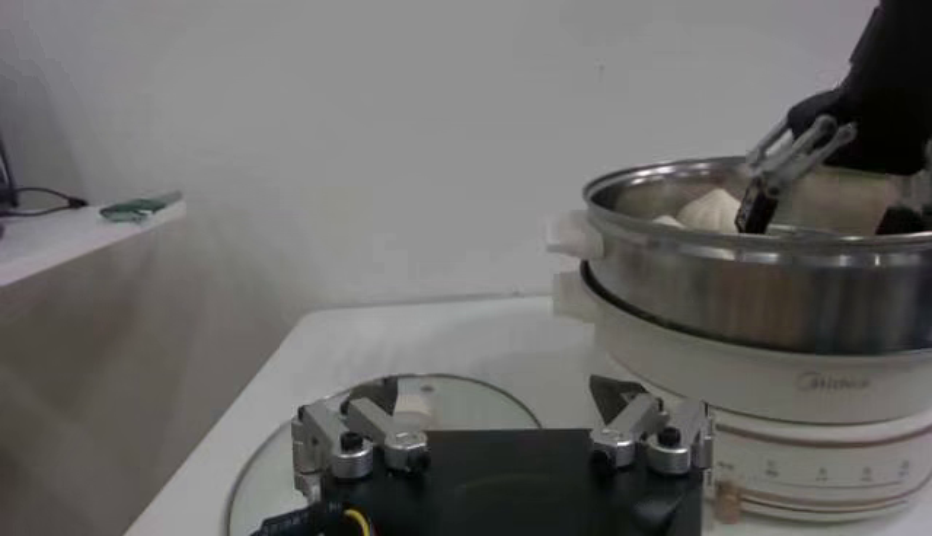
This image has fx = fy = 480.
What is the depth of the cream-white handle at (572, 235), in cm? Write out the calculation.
Actual size: about 4.4 cm
Endpoints: (546, 235), (600, 235)
Size in pixels = 600 - 546 = 54 px
Distance from the camera = focal length * actual size / size in pixels = 480 * 4.4 / 54 = 39.1 cm
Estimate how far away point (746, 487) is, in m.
0.33
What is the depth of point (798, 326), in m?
0.29
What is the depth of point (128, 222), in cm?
53.4
